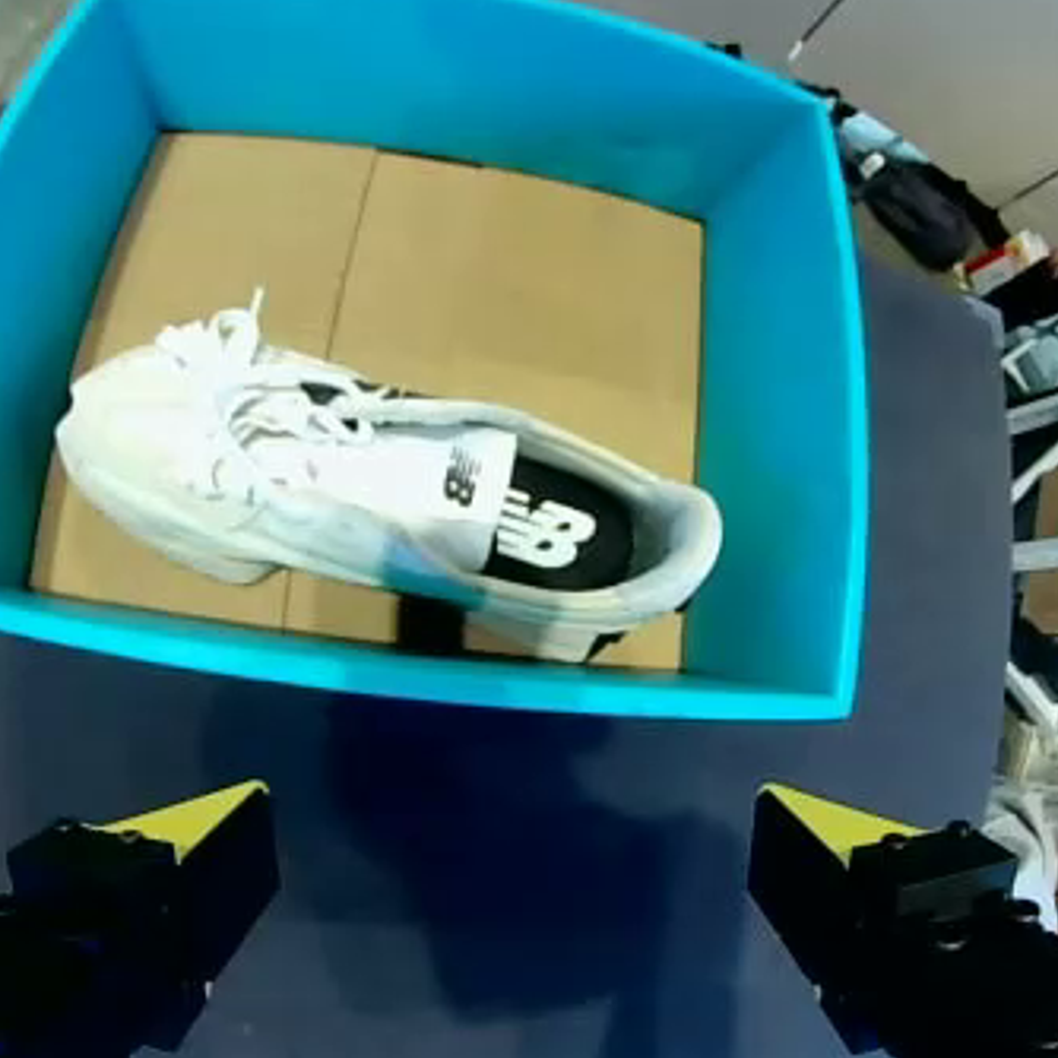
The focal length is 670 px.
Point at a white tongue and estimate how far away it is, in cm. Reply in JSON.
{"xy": [441, 479], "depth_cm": 23.5}
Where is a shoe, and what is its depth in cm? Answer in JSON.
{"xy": [235, 454], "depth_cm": 22.7}
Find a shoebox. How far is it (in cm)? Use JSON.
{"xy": [644, 185], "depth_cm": 35.8}
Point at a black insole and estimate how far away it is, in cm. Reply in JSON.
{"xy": [568, 533], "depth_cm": 29.7}
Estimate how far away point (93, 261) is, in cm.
28.7
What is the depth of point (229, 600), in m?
0.305
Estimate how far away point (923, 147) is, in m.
1.403
